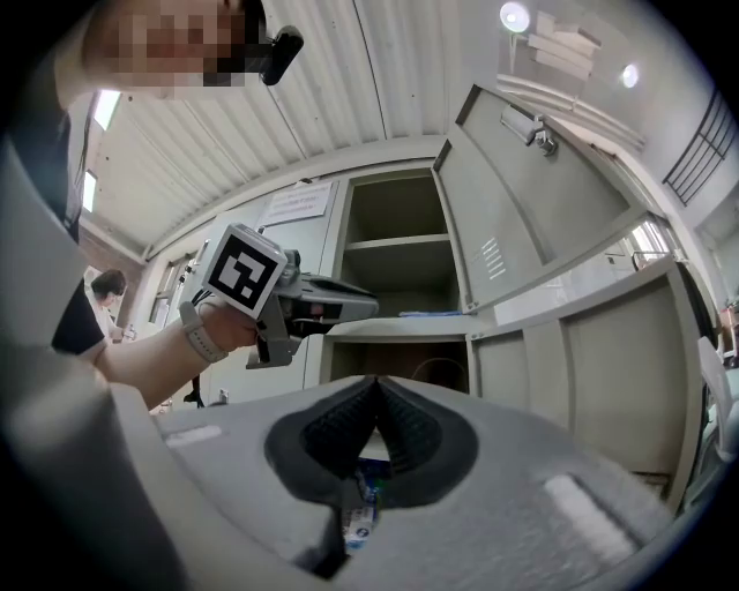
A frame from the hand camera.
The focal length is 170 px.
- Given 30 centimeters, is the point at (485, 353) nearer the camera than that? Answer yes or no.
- yes
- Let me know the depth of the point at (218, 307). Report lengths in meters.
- ~0.147 meters
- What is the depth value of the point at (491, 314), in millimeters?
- ~230 millimeters
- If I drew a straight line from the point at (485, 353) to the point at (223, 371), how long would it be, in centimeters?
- ~53.4 centimeters
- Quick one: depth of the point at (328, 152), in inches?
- ~50.2 inches
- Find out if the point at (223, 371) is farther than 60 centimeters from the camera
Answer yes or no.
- no
